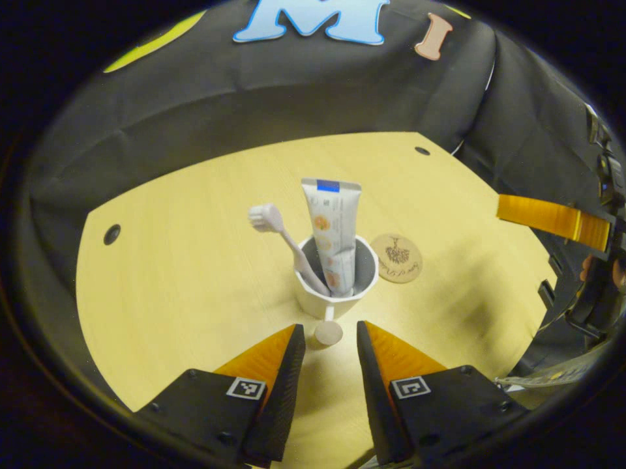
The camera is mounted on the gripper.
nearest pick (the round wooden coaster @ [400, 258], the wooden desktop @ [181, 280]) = The wooden desktop
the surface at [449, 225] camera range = 37.0 cm
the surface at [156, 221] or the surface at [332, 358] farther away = The surface at [156, 221]
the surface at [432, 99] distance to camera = 46.0 cm
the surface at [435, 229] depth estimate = 35.8 cm
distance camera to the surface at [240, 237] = 31.3 cm
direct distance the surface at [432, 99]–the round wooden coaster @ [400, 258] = 63.6 cm
